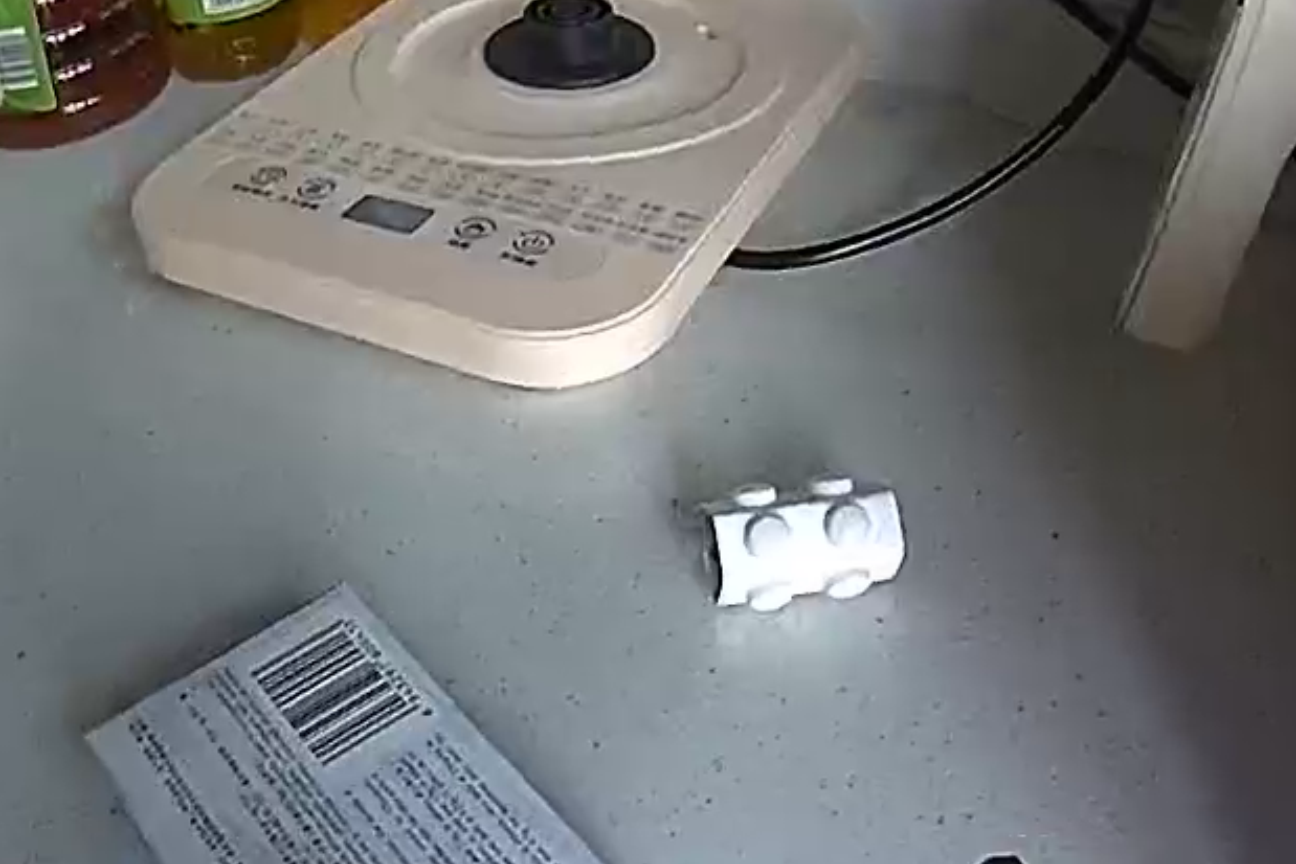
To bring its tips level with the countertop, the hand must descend 104 millimeters.
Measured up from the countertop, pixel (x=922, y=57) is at 16 millimeters.
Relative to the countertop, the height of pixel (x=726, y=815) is 0 millimeters.
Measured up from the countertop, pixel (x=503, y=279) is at 28 millimeters.
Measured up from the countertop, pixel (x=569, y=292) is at 28 millimeters.
